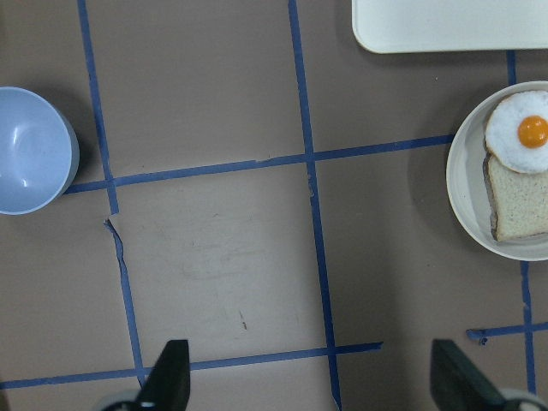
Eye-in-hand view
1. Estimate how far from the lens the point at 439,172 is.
463 millimeters
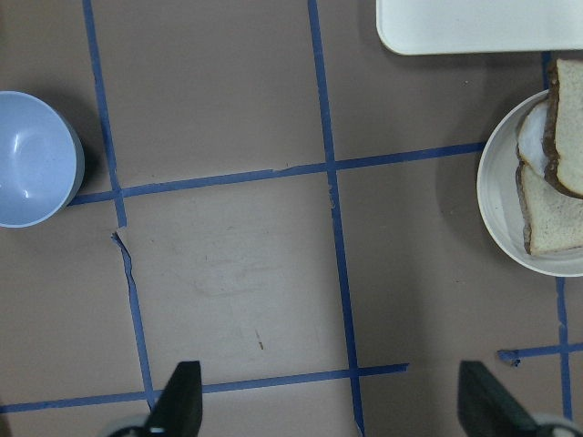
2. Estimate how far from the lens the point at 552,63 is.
415 millimeters
